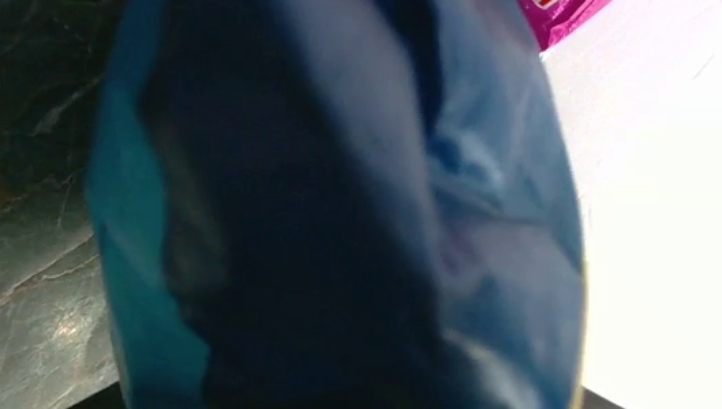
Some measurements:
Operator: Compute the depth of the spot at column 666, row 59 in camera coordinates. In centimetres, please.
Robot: 66.0cm.
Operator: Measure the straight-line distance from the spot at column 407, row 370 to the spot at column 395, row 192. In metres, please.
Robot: 0.021m.
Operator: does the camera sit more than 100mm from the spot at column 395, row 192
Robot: No.
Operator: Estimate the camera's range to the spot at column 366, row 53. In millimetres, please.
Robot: 77mm.
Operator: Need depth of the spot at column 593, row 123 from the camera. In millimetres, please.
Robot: 684mm.
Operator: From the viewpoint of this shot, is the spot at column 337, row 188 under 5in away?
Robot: Yes.
